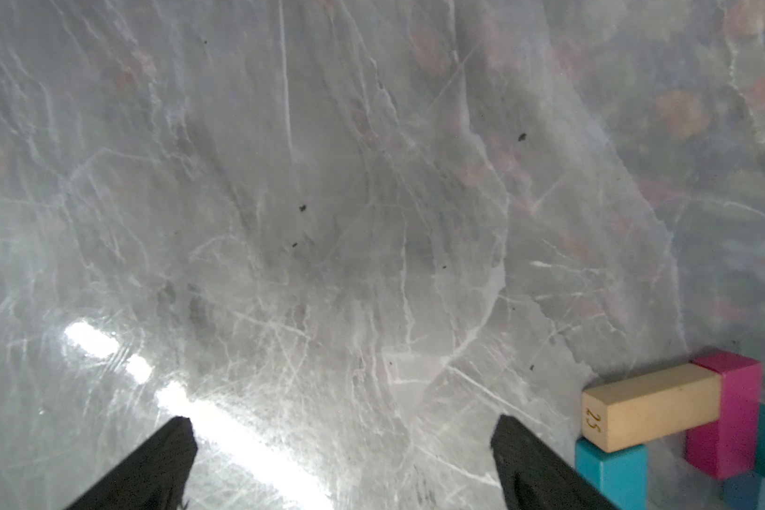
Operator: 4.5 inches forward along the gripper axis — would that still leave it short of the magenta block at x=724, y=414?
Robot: No.
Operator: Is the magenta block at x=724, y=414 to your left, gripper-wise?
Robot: No.
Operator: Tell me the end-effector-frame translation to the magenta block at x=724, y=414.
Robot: Right by 8.0 inches / down by 2.4 inches / forward by 2.1 inches.
